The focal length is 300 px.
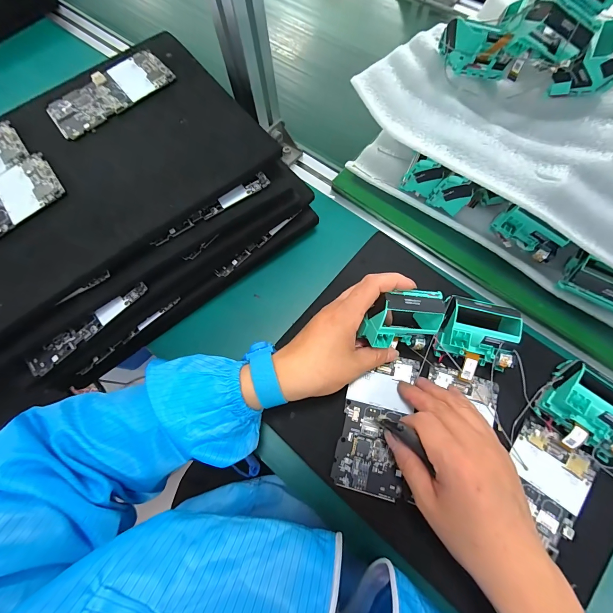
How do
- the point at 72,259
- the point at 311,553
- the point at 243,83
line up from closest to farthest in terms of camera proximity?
1. the point at 311,553
2. the point at 72,259
3. the point at 243,83

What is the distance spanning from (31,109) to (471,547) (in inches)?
22.32

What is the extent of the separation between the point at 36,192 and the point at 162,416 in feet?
0.816

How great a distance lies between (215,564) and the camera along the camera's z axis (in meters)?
0.189

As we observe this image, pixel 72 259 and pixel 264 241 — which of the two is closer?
pixel 72 259

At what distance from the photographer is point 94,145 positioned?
1.015ft

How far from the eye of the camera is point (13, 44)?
0.547 metres

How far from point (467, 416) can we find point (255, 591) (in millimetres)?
195

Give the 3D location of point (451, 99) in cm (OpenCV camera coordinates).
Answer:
(16.5, -23.6, 34.4)

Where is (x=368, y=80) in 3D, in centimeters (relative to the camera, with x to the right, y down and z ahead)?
(6.7, -24.5, 32.7)

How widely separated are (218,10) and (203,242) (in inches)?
8.70

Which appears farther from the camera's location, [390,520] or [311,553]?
[390,520]

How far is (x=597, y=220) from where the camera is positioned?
27.5 centimetres

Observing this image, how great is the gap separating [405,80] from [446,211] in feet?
0.510

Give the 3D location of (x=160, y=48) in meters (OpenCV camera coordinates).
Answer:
(-0.170, -0.300, 0.351)

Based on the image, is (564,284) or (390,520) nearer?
(390,520)

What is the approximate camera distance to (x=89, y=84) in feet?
1.080

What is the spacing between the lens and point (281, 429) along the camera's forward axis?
306 millimetres

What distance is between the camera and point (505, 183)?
292 mm

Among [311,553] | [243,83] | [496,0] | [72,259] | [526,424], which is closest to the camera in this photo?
[311,553]

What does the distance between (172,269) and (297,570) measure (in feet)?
0.884

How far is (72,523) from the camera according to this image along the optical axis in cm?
20.8

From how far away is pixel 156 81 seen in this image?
12.84 inches
